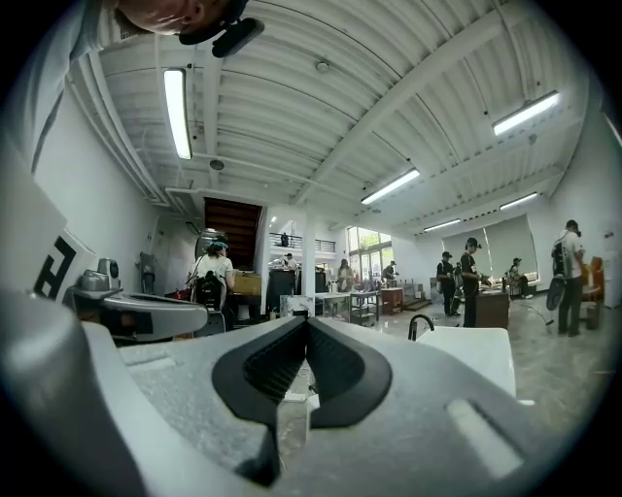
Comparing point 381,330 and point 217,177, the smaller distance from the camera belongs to point 217,177.
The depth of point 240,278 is 2.4 metres.
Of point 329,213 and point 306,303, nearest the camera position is point 306,303.
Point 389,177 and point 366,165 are 0.6 metres apart.
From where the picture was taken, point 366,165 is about 2.2 metres away.
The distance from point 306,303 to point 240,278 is 1.2 metres.
